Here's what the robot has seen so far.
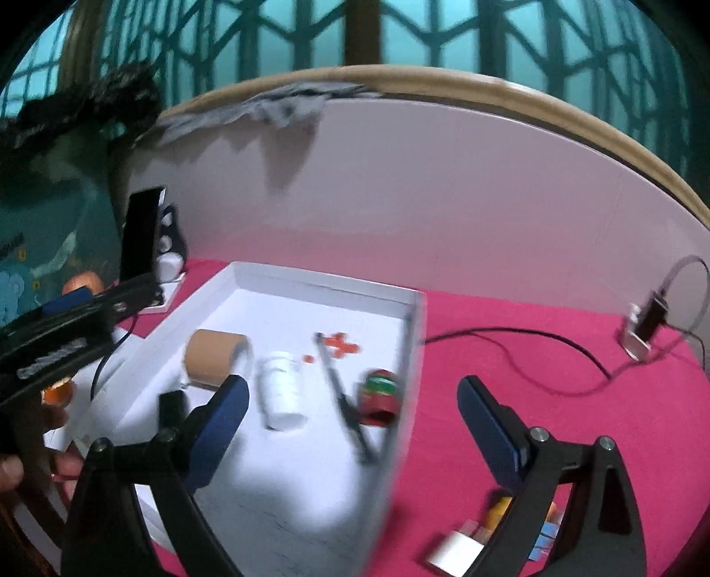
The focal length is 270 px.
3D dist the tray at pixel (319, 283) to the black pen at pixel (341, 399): 14.8 cm.
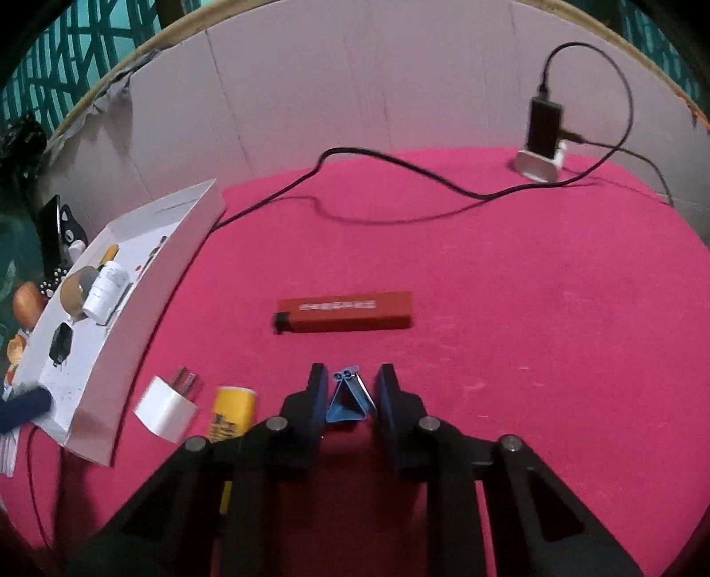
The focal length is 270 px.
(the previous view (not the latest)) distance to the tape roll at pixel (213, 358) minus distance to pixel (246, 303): -13.2 cm.
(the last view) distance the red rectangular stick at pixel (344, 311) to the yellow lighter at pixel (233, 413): 7.9 cm.
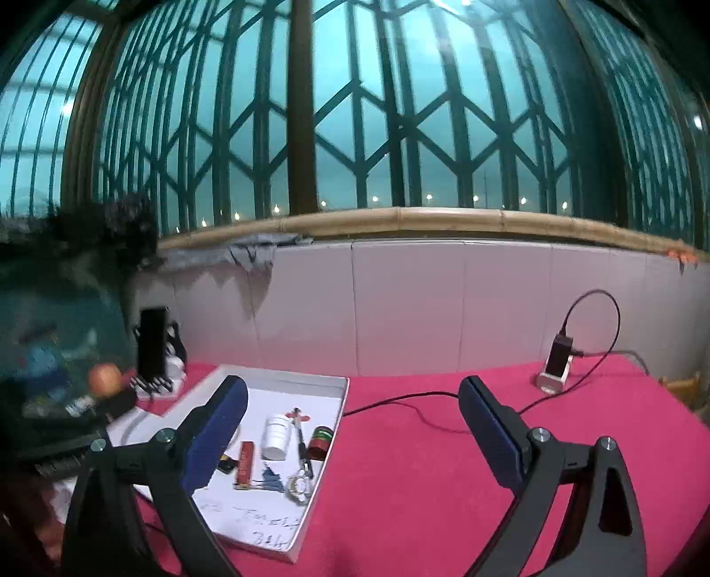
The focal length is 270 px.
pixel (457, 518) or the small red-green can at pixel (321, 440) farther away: The small red-green can at pixel (321, 440).
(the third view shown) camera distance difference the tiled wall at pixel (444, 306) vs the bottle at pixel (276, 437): 16.1 cm.
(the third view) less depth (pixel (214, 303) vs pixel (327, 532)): Pixel (327, 532).
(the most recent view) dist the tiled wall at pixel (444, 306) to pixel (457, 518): 34.6 cm.
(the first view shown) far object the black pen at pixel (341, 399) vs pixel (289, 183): Pixel (289, 183).
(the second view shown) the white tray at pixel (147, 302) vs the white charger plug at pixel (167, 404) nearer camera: The white charger plug.
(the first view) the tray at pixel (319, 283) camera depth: 32.8 cm.
